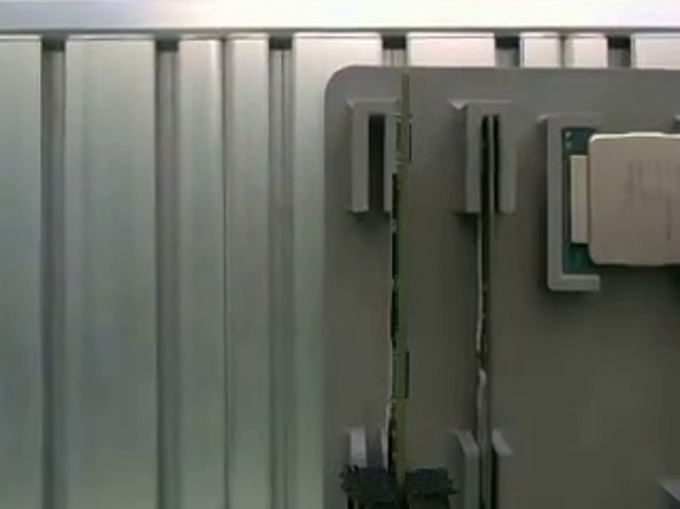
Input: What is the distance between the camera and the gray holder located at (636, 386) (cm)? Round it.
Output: 29 cm
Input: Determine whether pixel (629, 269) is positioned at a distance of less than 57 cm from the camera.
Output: yep
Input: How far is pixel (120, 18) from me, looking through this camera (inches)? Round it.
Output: 11 in
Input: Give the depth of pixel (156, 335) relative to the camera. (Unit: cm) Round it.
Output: 29 cm
